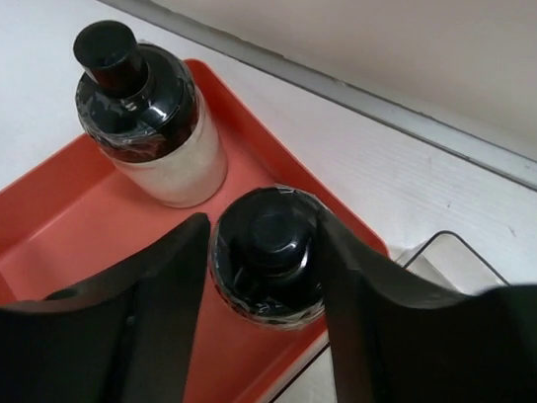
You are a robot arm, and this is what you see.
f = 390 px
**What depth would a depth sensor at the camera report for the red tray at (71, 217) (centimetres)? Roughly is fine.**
28 cm

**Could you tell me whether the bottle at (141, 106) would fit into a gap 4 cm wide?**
no

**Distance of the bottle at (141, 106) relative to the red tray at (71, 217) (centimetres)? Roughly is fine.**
15 cm

